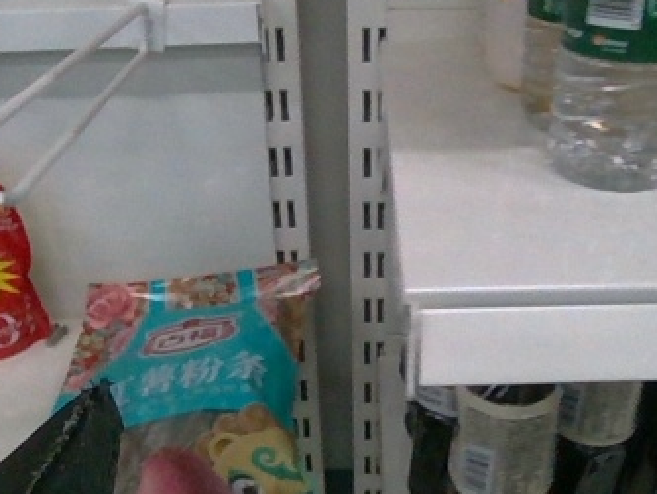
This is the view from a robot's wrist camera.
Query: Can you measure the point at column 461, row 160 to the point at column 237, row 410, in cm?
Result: 23.5
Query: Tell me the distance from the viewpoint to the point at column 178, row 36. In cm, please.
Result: 56.4
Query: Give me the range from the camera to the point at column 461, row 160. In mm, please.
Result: 396
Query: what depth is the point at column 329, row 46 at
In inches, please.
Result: 24.5
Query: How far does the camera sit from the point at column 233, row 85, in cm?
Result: 61.5
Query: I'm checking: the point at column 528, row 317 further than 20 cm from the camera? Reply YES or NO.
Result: YES
